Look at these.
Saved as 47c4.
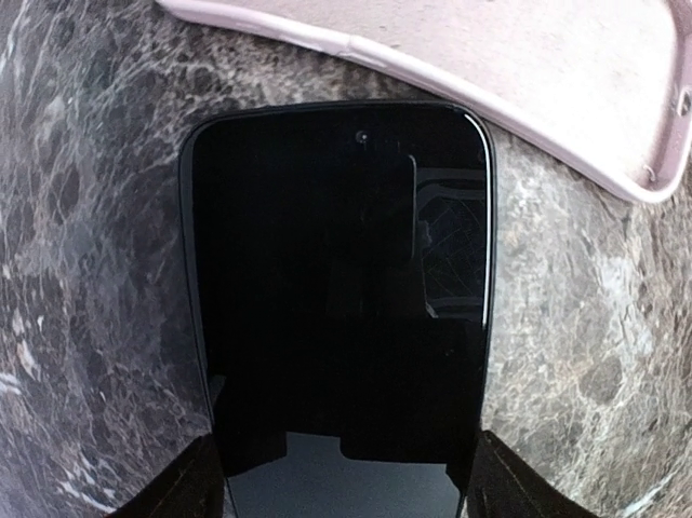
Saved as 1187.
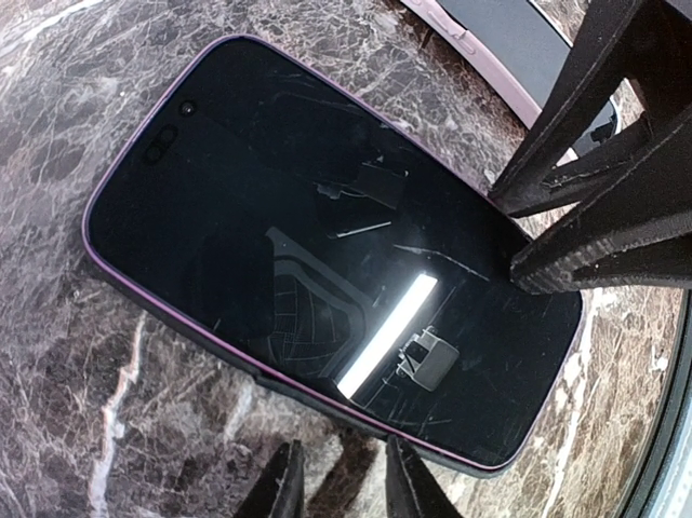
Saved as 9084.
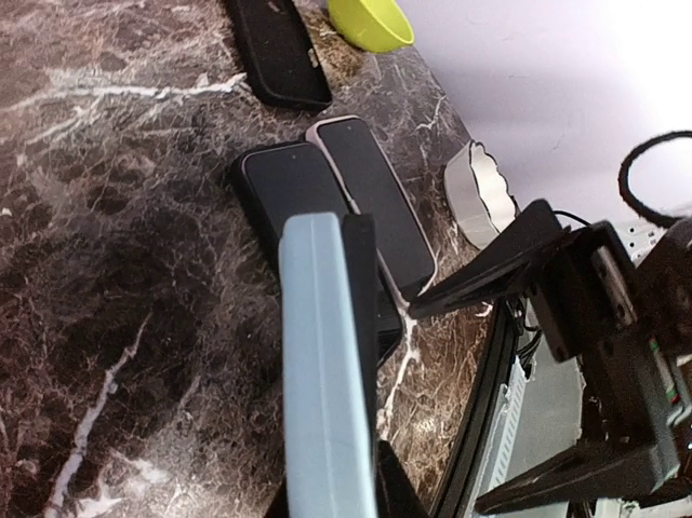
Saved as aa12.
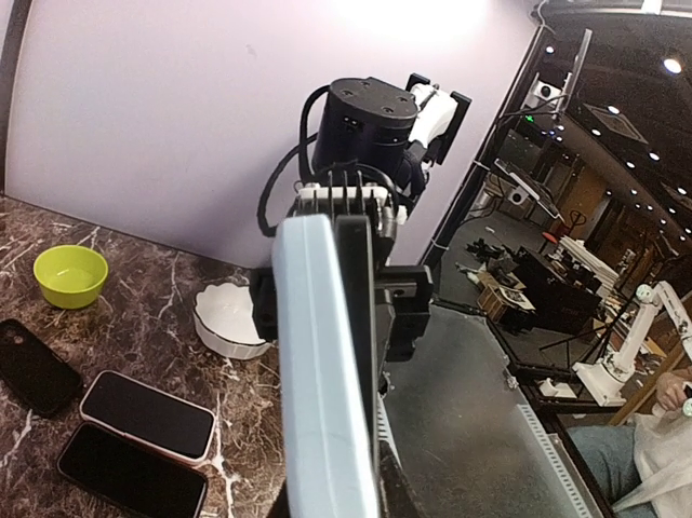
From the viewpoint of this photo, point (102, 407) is 32.8 centimetres away.
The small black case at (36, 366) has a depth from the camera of 32.4 centimetres.
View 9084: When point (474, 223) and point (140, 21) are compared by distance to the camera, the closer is point (140, 21).
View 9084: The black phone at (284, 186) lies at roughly 20.7 centimetres from the camera.
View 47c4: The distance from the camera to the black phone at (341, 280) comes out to 8.2 centimetres.
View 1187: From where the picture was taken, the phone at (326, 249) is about 8.9 centimetres away.
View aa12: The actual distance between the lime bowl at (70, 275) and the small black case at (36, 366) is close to 17.2 centimetres.
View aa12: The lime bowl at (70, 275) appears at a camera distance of 45.4 centimetres.
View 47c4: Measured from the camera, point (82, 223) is 9.4 centimetres away.
